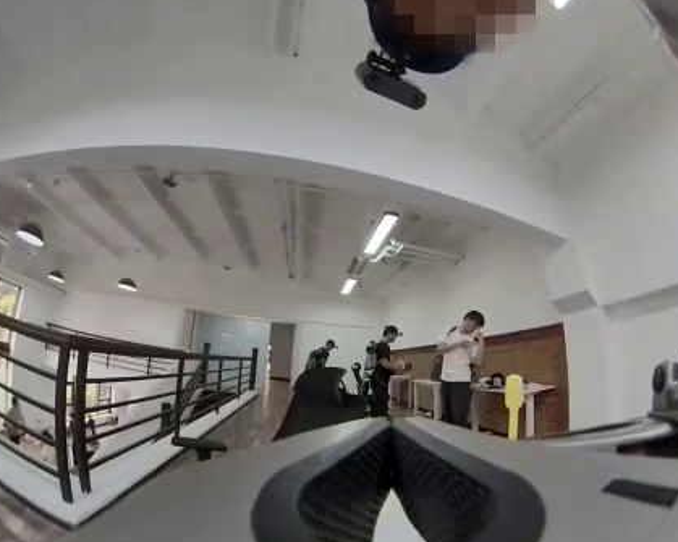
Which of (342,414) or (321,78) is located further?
(321,78)

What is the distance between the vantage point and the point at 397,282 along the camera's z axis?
5.257 m

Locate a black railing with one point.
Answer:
[72, 374]

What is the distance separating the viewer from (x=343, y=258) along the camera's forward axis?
490.6cm

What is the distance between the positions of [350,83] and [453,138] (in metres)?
0.863

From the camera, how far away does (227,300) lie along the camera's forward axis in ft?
17.460

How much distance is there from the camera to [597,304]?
4.291 feet

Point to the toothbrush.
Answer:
[515, 405]

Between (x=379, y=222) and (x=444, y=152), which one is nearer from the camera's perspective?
(x=444, y=152)

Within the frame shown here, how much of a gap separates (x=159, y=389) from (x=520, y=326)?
499.6 centimetres

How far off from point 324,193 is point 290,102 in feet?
5.911

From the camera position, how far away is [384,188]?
142.5 cm

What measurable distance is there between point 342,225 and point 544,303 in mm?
2983

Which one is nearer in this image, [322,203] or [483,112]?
[483,112]

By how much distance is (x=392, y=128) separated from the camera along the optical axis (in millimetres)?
1501

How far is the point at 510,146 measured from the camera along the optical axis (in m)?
1.768

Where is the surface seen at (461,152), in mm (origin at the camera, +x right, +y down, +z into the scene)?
(857, -878, 1563)

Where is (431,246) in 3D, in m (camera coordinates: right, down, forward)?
(1.494, -0.419, 3.814)

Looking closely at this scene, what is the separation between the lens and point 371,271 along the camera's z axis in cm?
494.8
